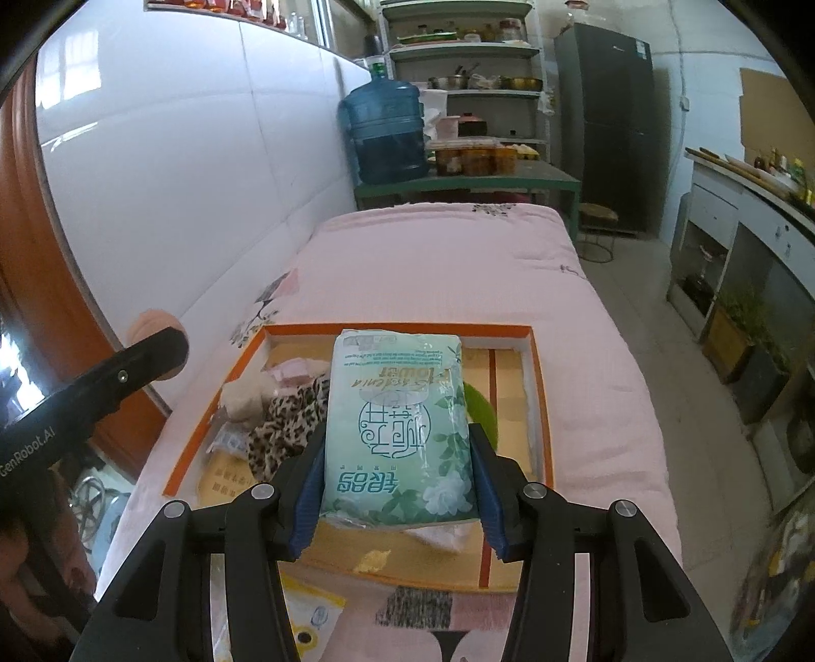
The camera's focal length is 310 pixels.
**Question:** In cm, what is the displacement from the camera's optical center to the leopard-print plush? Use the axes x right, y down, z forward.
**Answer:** (-7.7, 5.5, 20.2)

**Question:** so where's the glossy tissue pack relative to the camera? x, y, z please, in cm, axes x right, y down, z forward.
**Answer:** (-0.2, 2.8, 10.0)

